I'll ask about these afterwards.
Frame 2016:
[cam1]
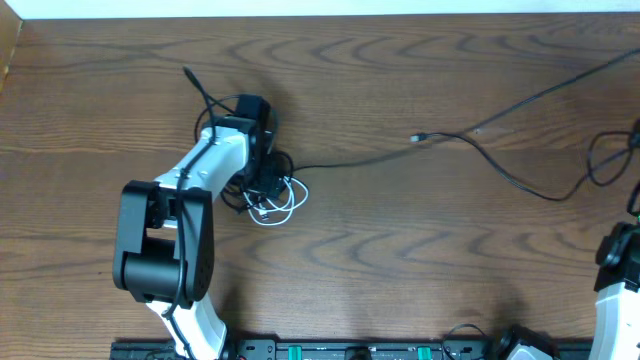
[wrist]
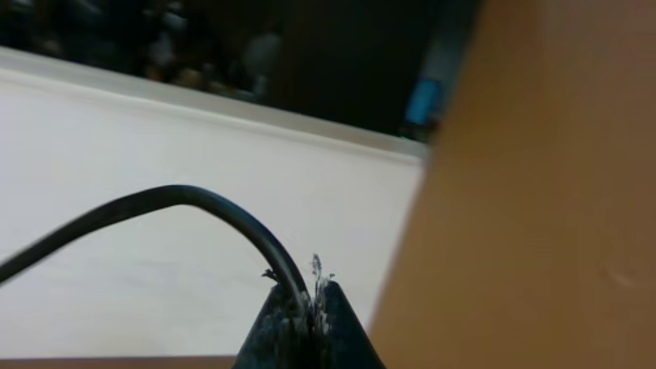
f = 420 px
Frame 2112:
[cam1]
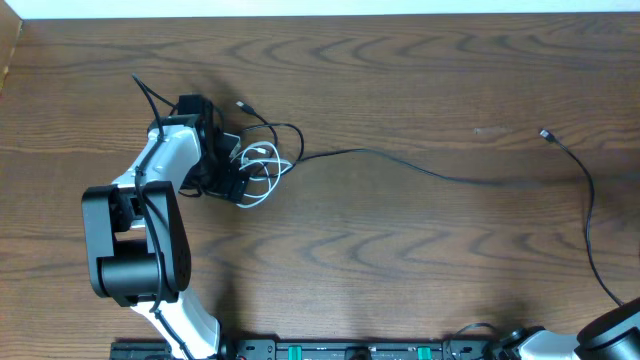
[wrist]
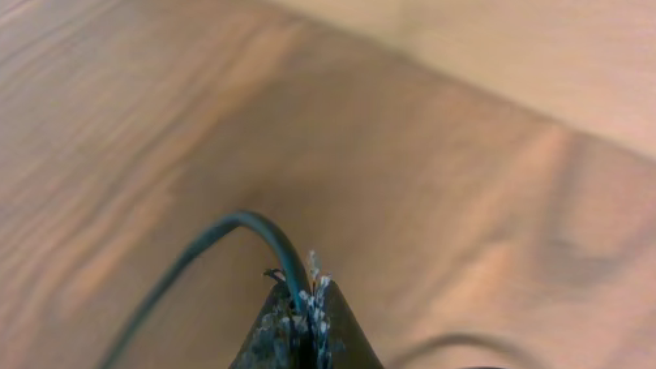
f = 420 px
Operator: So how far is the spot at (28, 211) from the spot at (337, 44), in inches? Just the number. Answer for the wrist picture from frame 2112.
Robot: 9.9
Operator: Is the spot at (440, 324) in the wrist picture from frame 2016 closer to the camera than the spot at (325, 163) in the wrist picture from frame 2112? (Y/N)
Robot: N.
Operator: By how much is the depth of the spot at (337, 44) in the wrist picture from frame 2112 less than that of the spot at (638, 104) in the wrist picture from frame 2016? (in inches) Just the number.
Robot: 3.6
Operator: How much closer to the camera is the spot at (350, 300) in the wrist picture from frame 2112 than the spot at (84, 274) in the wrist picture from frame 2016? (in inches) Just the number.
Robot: 11.2
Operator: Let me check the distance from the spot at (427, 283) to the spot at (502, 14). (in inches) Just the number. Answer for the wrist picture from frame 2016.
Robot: 15.0
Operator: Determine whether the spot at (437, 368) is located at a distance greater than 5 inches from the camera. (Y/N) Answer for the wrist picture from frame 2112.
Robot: Y.
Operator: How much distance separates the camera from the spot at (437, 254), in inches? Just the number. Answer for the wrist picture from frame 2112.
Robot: 9.4
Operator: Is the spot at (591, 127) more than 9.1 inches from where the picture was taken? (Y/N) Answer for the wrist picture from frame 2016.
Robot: Y.
